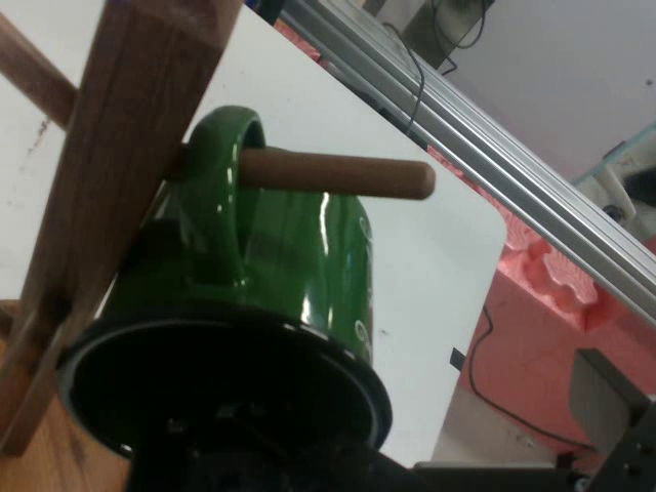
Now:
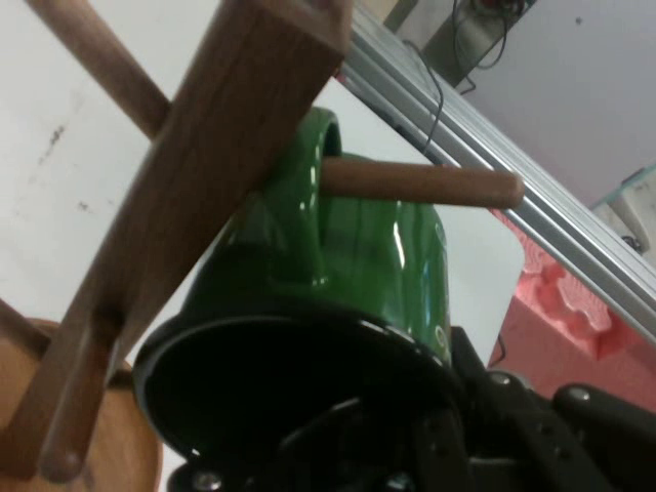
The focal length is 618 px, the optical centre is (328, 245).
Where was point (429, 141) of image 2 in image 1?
[412, 122]
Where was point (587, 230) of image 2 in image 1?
[570, 204]
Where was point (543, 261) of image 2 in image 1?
[530, 238]
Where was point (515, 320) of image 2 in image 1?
[502, 295]
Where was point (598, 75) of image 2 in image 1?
[576, 51]
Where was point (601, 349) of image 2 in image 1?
[588, 321]
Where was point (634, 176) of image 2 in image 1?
[616, 150]
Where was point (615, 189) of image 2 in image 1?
[598, 163]
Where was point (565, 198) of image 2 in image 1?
[547, 173]
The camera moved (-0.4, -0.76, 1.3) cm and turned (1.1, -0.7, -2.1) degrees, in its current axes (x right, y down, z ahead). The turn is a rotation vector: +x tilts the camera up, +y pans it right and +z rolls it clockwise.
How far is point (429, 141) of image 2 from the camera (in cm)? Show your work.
Match in image 1: (412, 122)
Lens distortion: small
Without the rotation = (412, 122) rotated by (-1.1, 0.7, 2.1) degrees = (424, 137)
Parallax in x = 424 - 429 = -5 px, too small to triangulate
Depth by eye ~ 84.4 cm
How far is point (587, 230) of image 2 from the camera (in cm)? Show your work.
Match in image 1: (570, 204)
Lens distortion: small
Without the rotation = (570, 204) rotated by (-1.1, 0.7, 2.1) degrees = (580, 225)
Parallax in x = 580 - 587 = -7 px, too small to triangulate
Depth by eye ~ 83.8 cm
